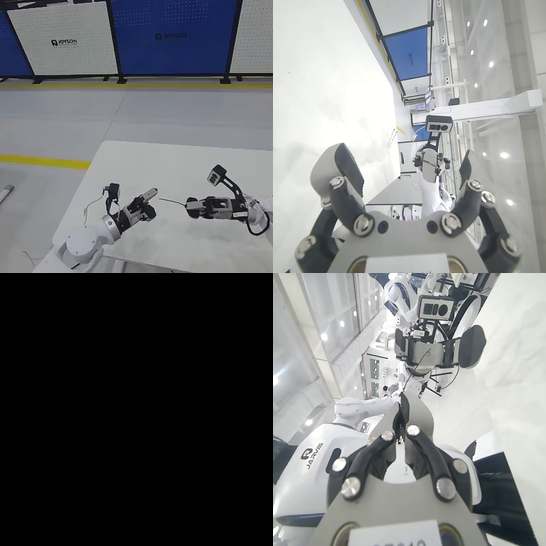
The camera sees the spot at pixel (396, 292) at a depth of 115.6 cm.
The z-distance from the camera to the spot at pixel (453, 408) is 201.4 cm.
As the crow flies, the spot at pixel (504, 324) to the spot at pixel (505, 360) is 10.0 cm.
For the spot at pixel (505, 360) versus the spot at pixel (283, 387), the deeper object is the spot at pixel (283, 387).
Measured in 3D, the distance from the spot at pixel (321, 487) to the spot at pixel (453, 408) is 195.7 cm.
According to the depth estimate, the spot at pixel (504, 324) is 29.3 cm from the camera.
